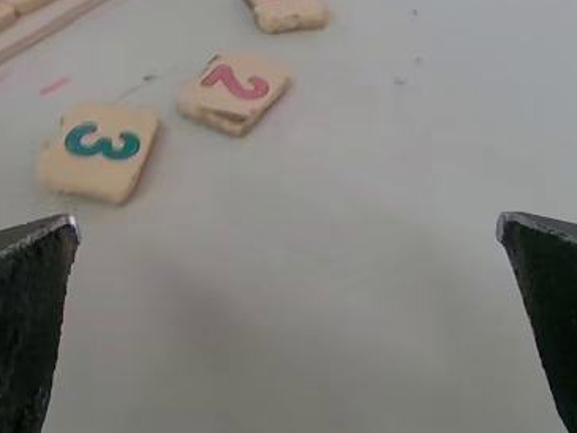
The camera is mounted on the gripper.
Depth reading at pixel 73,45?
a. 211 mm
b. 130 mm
a
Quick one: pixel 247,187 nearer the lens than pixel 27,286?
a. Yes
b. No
b
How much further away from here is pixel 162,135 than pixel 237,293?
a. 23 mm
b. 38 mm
b
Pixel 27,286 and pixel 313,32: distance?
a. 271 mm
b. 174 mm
b
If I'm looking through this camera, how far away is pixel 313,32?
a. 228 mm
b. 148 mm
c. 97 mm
a
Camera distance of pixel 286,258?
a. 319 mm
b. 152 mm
b
